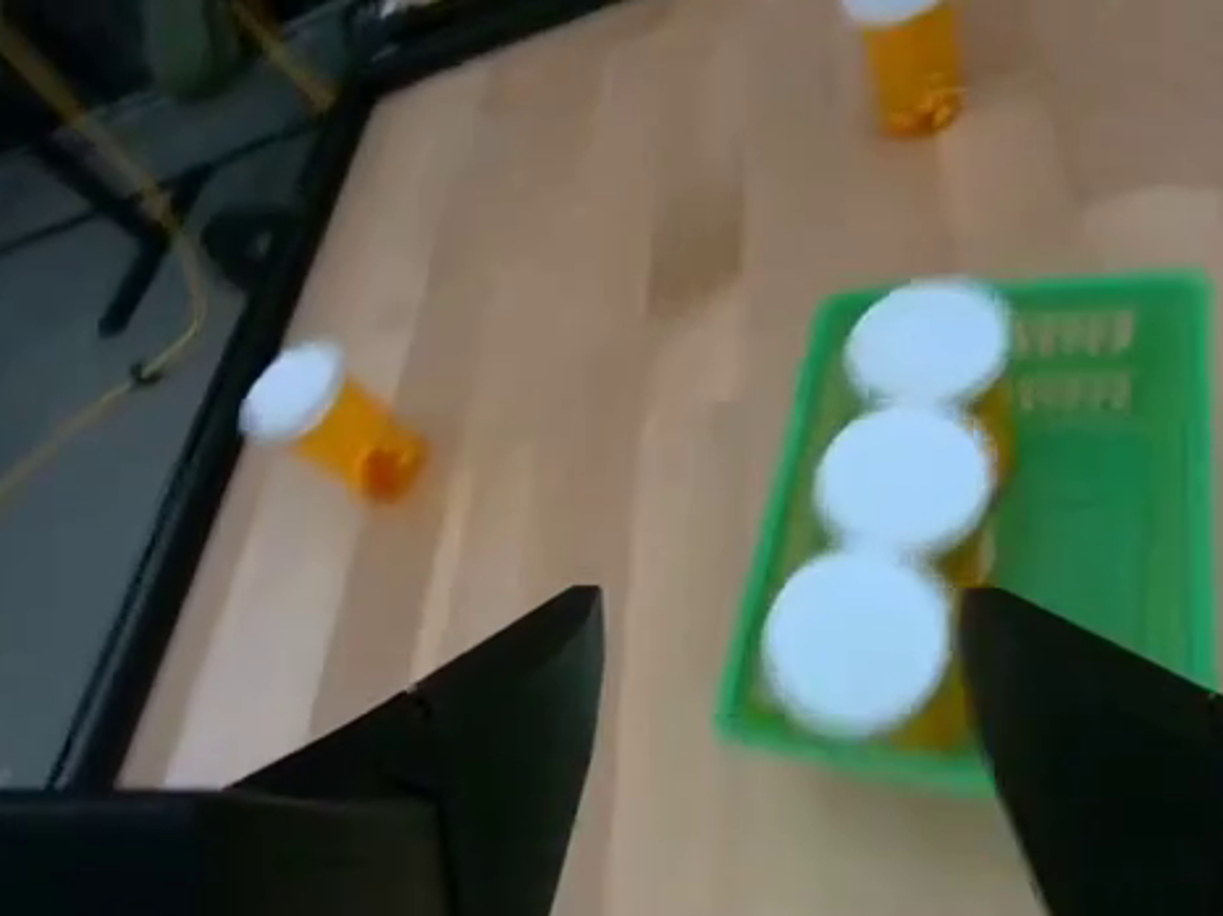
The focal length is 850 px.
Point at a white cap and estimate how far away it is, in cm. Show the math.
Location: (854, 644)
Endpoints: (855, 552), (855, 736)
Span in pixels = 736 - 552 = 184 px
Physical span ~ 4.5 cm
Depth = focal length * physical span / span in pixels = 850 * 4.5 / 184 = 20.8 cm
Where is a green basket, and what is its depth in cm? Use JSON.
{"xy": [1106, 502], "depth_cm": 26.7}
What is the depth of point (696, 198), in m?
0.43
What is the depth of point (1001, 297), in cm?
25.6
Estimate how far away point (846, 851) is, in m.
0.24
